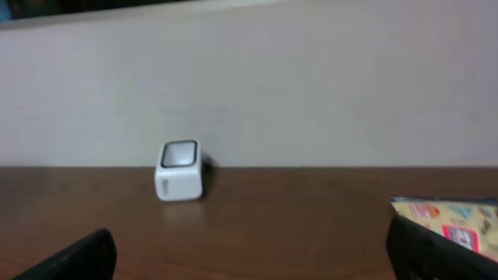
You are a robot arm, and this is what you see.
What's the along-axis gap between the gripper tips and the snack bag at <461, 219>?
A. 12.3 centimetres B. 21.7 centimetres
B.
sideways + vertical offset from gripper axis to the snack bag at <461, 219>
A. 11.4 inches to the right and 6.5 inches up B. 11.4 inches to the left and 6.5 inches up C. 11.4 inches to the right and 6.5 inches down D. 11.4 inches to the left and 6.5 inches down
C.
